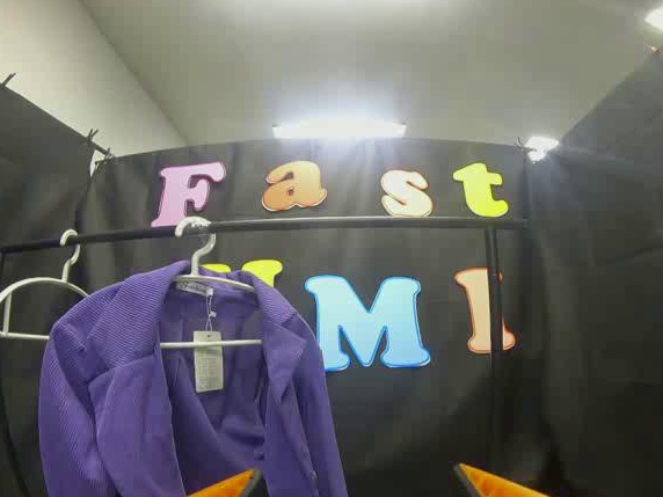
<question>Give the depth of pixel (254,82) relative to the camera.</question>
<answer>About 8.2 ft.</answer>
<question>Give the depth of pixel (495,207) relative to the camera.</question>
<answer>About 4.0 ft.</answer>
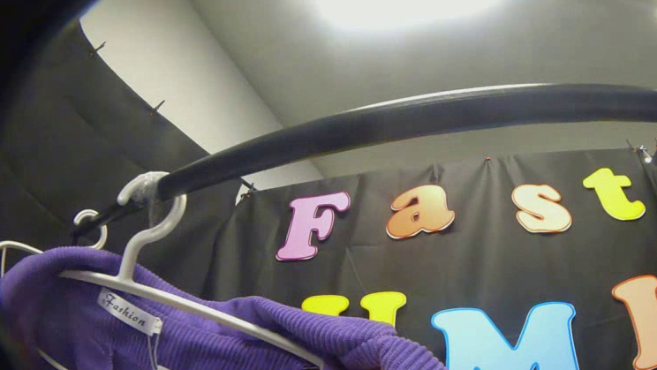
<question>Give the depth of pixel (493,78) relative to the camera.</question>
<answer>About 5.7 ft.</answer>
<question>Give the depth of pixel (258,162) relative to the camera.</question>
<answer>About 0.4 ft.</answer>
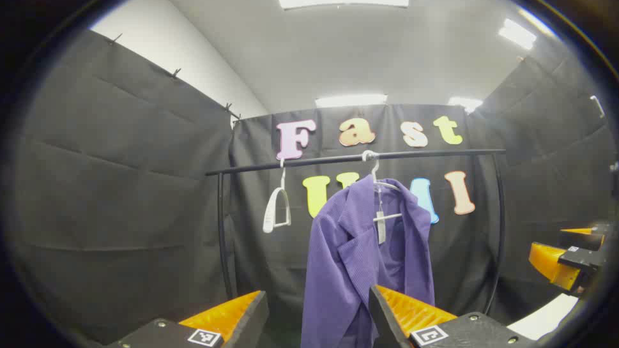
<question>Give the depth of pixel (458,225) relative to the camera.</question>
<answer>About 3.1 ft.</answer>
<question>Give the depth of pixel (439,83) relative to the camera.</question>
<answer>About 7.1 ft.</answer>
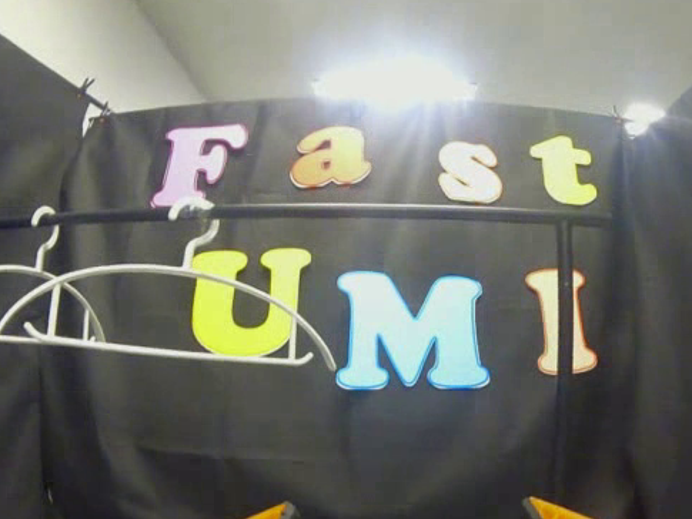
<question>Give the depth of pixel (421,22) relative to the camera.</question>
<answer>About 7.6 ft.</answer>
<question>Give the depth of pixel (385,214) relative to the camera.</question>
<answer>About 1.6 ft.</answer>
